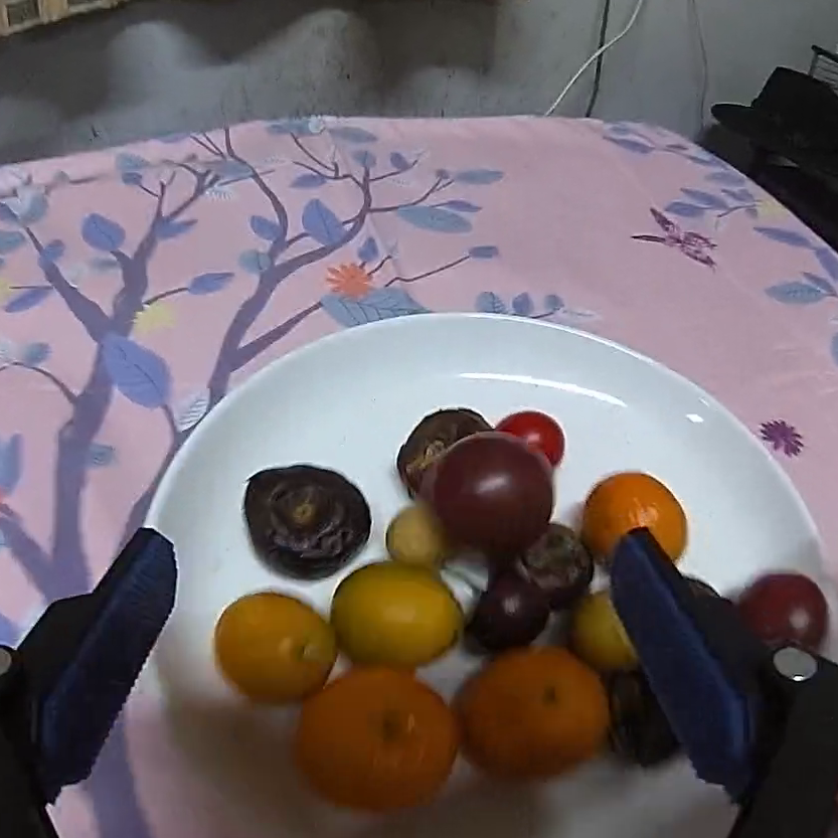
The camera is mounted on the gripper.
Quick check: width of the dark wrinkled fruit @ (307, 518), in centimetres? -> The dark wrinkled fruit @ (307, 518): about 4.3 centimetres.
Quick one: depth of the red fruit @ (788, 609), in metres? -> Depth: 0.165 metres.
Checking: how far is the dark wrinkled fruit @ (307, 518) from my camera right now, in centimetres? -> Maybe 20.8 centimetres.
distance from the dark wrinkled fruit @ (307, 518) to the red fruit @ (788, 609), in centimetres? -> Estimated: 17.0 centimetres.
